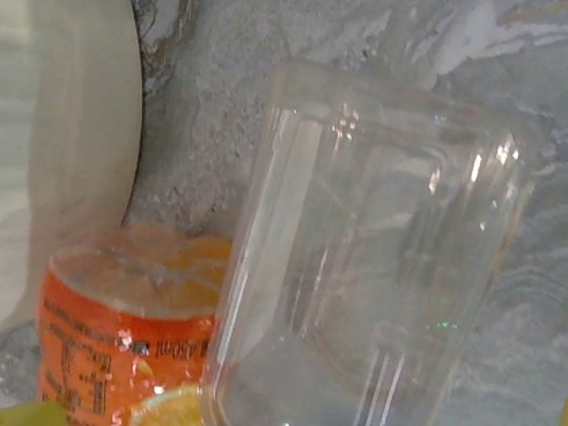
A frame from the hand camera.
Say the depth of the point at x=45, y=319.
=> 14.8 centimetres
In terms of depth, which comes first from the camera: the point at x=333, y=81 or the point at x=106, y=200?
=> The point at x=333, y=81
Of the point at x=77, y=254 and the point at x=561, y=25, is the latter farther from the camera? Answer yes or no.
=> No
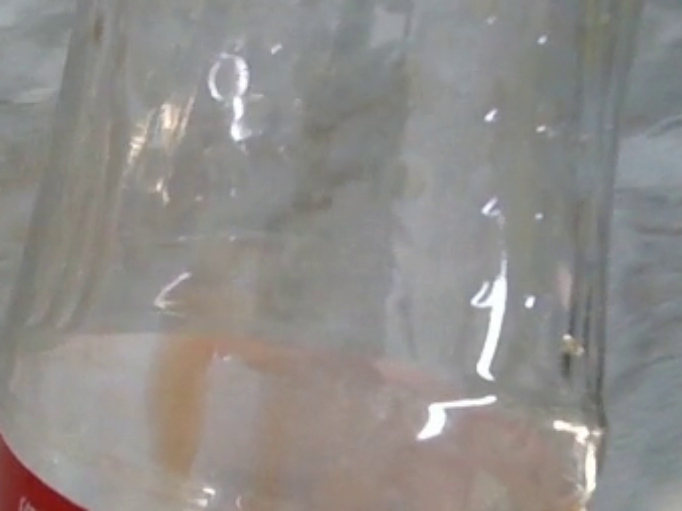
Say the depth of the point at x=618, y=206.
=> 30.4 centimetres
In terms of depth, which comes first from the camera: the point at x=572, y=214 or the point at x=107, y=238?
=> The point at x=107, y=238
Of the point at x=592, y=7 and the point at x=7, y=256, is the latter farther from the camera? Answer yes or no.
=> No
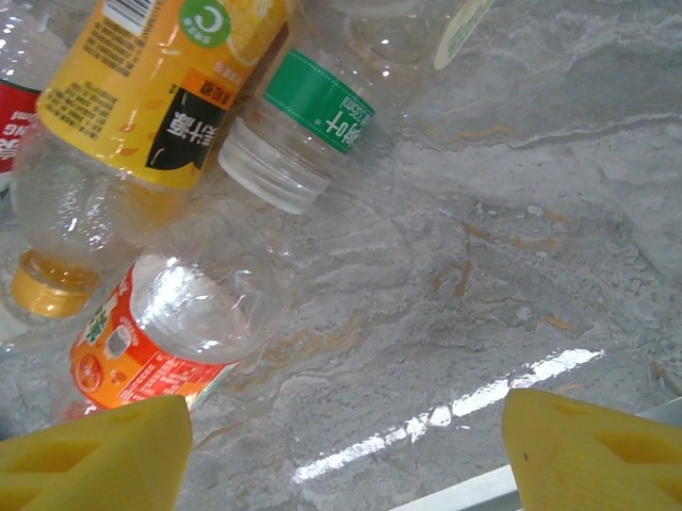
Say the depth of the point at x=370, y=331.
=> 18.3 centimetres
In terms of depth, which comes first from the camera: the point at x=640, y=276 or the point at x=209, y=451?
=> The point at x=640, y=276
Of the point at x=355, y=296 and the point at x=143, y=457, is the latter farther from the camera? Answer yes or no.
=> No
